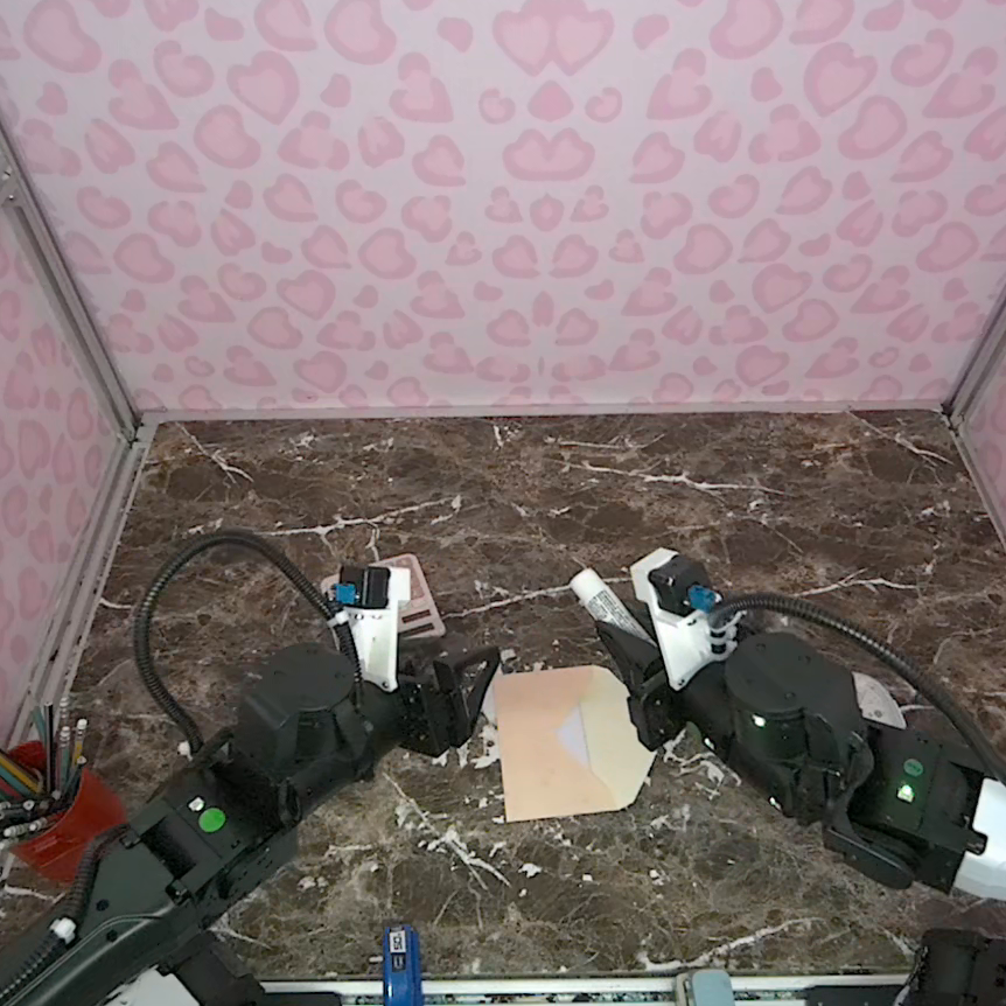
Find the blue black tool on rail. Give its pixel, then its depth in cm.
(402, 956), 75.6 cm
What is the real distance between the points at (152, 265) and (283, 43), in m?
0.338
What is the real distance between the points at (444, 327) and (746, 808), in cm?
68.5
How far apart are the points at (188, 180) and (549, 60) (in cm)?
43.0
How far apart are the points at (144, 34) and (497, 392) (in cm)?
60.5
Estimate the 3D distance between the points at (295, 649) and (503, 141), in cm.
64.9
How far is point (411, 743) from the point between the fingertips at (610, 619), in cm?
18.6
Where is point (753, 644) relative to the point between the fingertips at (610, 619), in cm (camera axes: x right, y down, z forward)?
6.5, -1.1, -17.5
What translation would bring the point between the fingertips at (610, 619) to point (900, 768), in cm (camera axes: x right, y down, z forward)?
15.0, 6.2, -18.4
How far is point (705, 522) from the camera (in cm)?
111.0
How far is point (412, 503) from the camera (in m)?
1.136
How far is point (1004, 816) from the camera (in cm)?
49.1
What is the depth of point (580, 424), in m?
1.225
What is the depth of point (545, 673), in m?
0.978
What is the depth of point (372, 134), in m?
0.968
